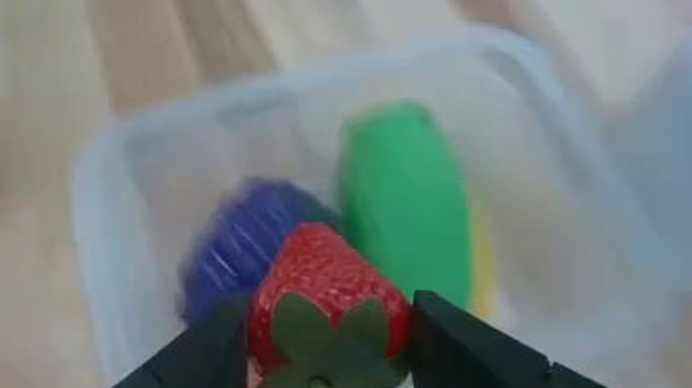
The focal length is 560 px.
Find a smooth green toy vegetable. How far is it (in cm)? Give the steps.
Location: (400, 181)
Opposite edges: (342, 207), (468, 205)
Size in pixels = √((468 - 342)² + (207 - 205)²) = 126 px
Actual size ≈ 4.2 cm
Depth = focal length · actual size / size in pixels = 560 · 4.2 / 126 = 18.7 cm
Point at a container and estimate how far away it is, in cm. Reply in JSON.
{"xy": [579, 303], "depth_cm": 22.0}
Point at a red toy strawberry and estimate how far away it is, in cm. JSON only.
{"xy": [328, 328], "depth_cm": 9.7}
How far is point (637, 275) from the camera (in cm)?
22.4
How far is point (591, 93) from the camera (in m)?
0.260
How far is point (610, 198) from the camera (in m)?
0.236
